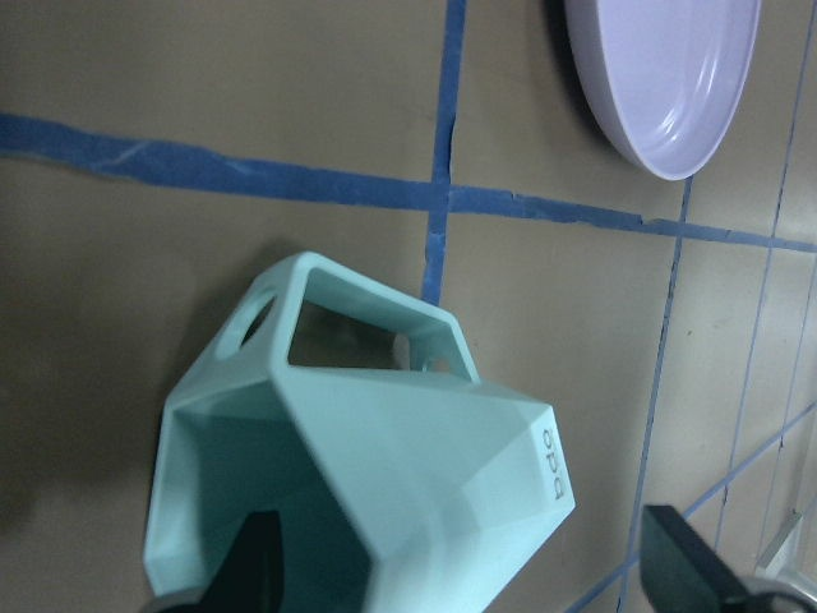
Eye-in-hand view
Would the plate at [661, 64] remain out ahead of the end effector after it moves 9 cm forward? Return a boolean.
True

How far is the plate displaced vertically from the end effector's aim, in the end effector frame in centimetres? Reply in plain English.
That's 16.8 cm up, gripper frame.

